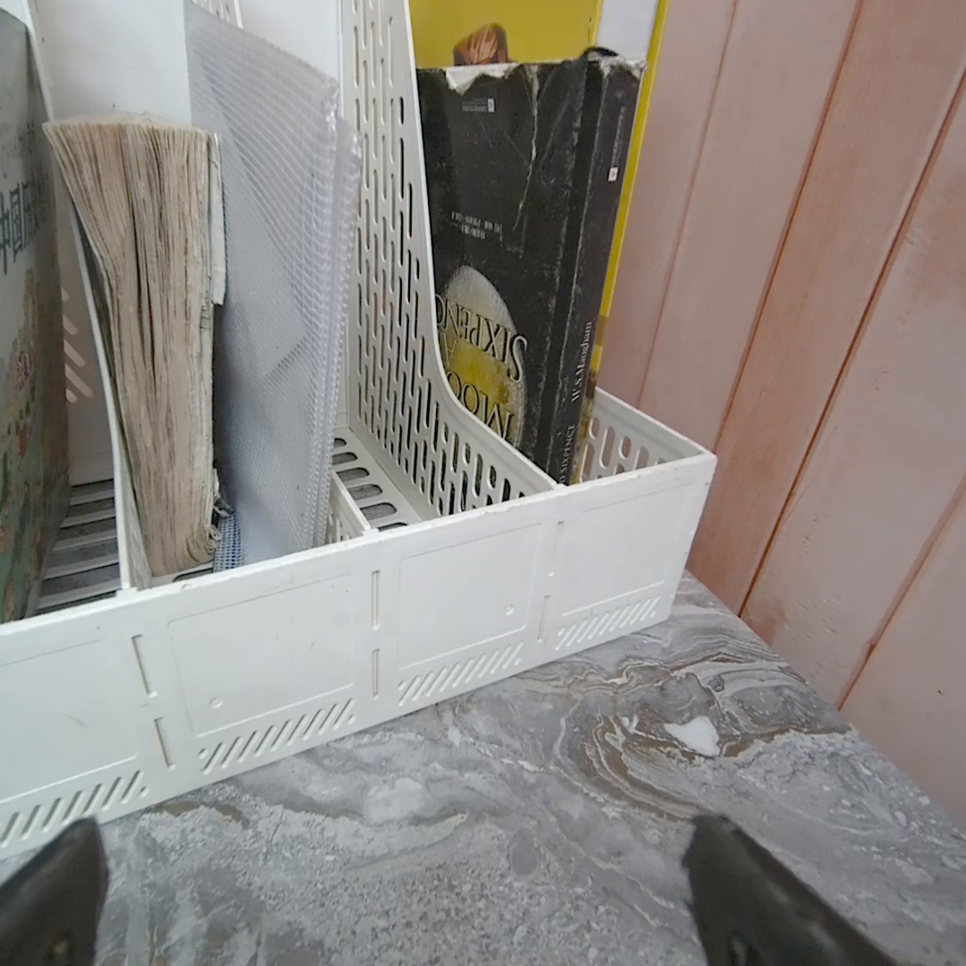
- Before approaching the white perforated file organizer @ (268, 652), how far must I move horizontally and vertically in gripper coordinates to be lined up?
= left 4.8 centimeters, down 4.6 centimeters
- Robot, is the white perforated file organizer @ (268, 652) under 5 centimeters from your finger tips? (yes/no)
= no
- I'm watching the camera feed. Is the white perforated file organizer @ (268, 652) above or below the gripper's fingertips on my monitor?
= above
